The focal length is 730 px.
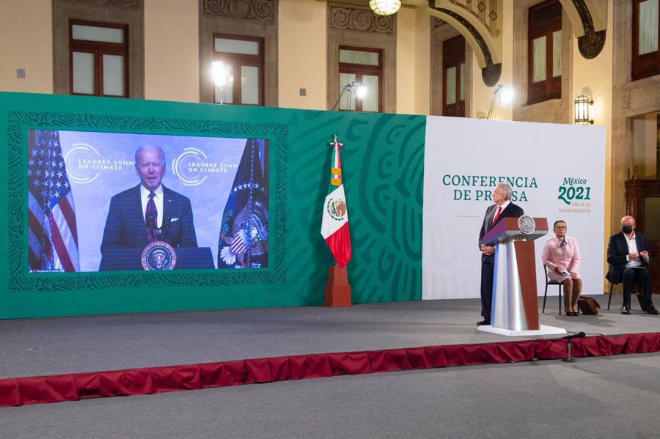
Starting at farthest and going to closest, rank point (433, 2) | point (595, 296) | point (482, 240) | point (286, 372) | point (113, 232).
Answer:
1. point (433, 2)
2. point (595, 296)
3. point (113, 232)
4. point (482, 240)
5. point (286, 372)

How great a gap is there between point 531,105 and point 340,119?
4.46m

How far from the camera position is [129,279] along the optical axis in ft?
25.9

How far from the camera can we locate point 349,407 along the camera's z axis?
4.21 meters

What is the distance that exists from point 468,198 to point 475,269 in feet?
2.98

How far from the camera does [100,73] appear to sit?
12.7 metres

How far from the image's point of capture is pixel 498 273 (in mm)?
6207

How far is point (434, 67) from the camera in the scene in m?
14.3

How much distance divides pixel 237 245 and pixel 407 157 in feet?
7.87

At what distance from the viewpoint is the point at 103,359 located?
5055mm

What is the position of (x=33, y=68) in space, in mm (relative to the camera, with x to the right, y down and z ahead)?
(-4929, -2510, 12188)

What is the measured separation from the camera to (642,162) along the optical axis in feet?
34.5

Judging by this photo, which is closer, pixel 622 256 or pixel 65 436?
pixel 65 436

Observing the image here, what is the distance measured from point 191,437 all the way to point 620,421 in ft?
7.34

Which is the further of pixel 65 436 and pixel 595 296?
pixel 595 296

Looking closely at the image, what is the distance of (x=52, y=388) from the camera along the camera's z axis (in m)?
4.41

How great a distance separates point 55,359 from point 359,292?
14.4 ft

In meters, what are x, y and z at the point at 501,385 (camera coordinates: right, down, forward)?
(1.12, 1.09, 4.78)

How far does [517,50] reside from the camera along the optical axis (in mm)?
12219

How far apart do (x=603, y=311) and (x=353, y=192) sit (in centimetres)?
313

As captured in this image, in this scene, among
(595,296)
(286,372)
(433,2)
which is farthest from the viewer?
(433,2)

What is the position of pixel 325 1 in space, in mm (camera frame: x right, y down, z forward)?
(-90, -4125, 13891)
